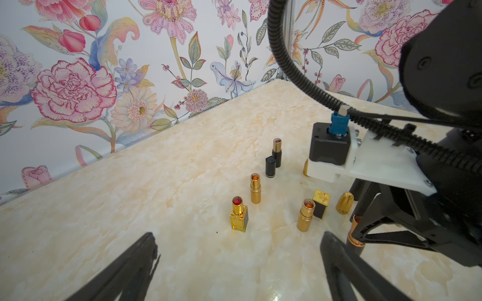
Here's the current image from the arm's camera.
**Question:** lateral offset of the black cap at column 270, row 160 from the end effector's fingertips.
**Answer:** Right: 64 millimetres

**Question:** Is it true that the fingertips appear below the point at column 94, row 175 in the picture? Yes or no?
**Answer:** Yes

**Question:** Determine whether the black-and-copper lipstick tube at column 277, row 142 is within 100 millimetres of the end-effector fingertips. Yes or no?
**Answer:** No

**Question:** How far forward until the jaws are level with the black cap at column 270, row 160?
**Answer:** Approximately 233 millimetres

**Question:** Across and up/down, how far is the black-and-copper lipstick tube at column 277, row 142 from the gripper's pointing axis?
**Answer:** Right: 79 millimetres, down: 63 millimetres

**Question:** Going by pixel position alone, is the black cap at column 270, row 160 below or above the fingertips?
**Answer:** Above

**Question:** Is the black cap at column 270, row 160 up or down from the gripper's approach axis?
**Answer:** Down

